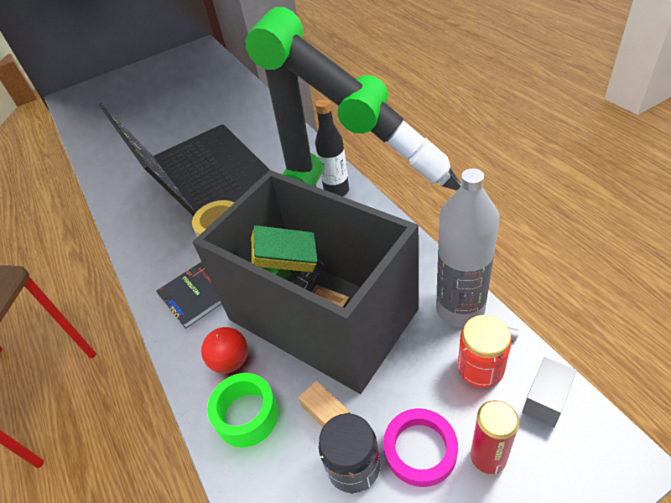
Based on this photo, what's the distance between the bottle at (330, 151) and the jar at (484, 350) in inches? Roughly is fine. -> 21 inches
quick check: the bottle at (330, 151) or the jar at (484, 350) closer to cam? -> The jar
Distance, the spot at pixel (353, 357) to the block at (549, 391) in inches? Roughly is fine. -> 12 inches
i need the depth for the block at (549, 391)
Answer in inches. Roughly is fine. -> 30 inches
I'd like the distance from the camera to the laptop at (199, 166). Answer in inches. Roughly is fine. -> 52 inches
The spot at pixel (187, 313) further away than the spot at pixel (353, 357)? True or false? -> True
